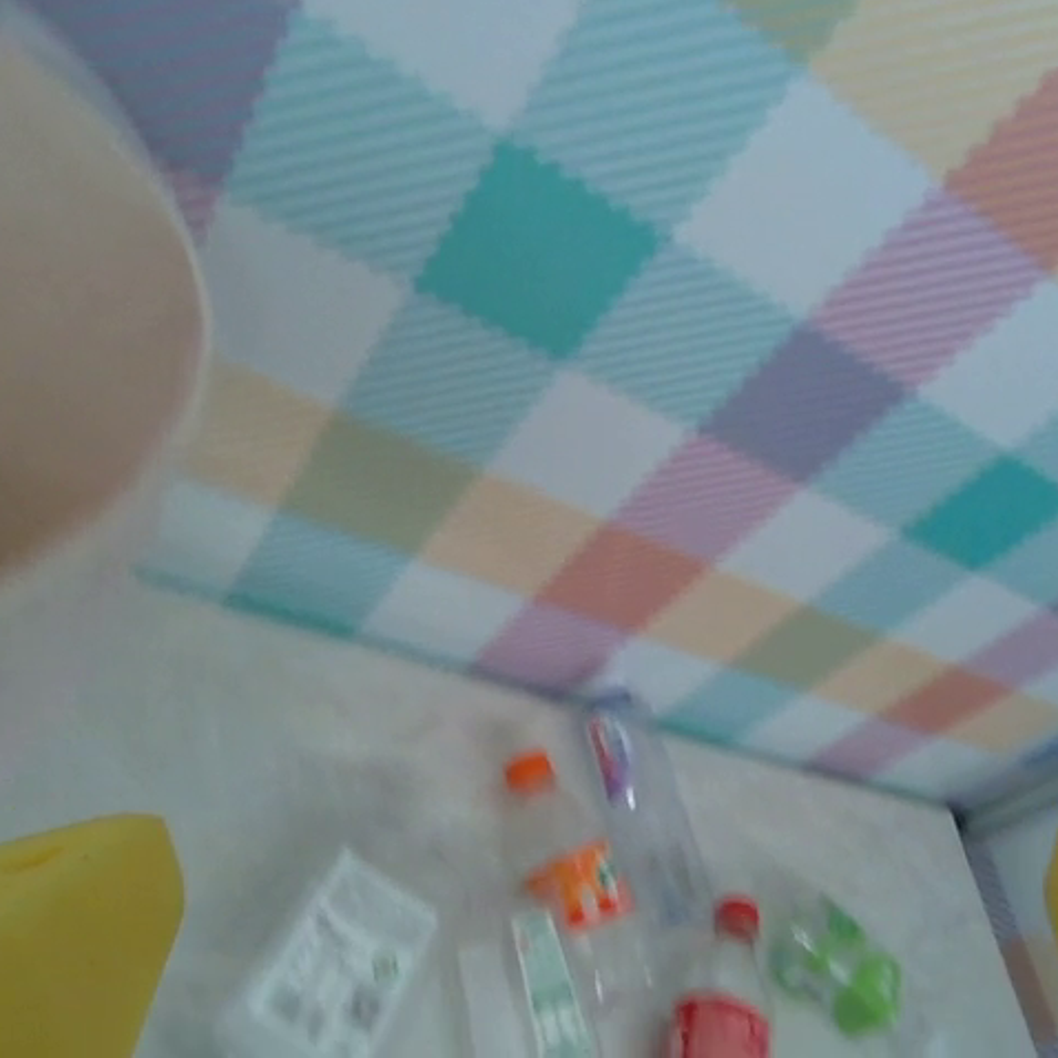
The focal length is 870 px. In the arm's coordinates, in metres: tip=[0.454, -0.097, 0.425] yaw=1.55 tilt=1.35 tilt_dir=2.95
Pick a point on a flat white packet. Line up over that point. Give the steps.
Flat white packet: pixel (341, 959)
Going straight down, the gripper lands: below the image
Offset right in the image ≈ 0.096 m
Offset up in the image ≈ 0.124 m
Image right, in the arm's axes = (cos(yaw), sin(yaw)) = (cos(1.55), sin(1.55)) = (0.021, 1.000)
Image up, in the arm's axes = (-sin(yaw), cos(yaw)) = (-1.000, 0.021)
Move = offset right × image right + offset up × image up = 0.096 × (0.021, 1.000) + 0.124 × (-1.000, 0.021) = (-0.122, 0.099) m
New position = tip + move = (0.454, -0.097) + (-0.122, 0.099) = (0.332, 0.002) m
Distance to move = √((-0.122)² + 0.099²) = 0.157 m
Lined up to begin with (within 0.02 m)? 0.157 ≥ 0.02, so no
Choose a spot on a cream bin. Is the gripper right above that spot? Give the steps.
Cream bin: pixel (21, 372)
Going straight down, the gripper lands: below the image
Offset right in the image ≈ -0.127 m
Offset up in the image ≈ 0.232 m
Image right, in the arm's axes = (cos(yaw), sin(yaw)) = (cos(1.55), sin(1.55)) = (0.021, 1.000)
Image up, in the arm's axes = (-sin(yaw), cos(yaw)) = (-1.000, 0.021)
Move = offset right × image right + offset up × image up = -0.127 × (0.021, 1.000) + 0.232 × (-1.000, 0.021) = (-0.235, -0.122) m
New position = tip + move = (0.454, -0.097) + (-0.235, -0.122) = (0.219, -0.219) m
Distance to move = √((-0.235)² + (-0.122)²) = 0.265 m
Lined up (within 0.02 m)? 0.265 ≥ 0.02, so no
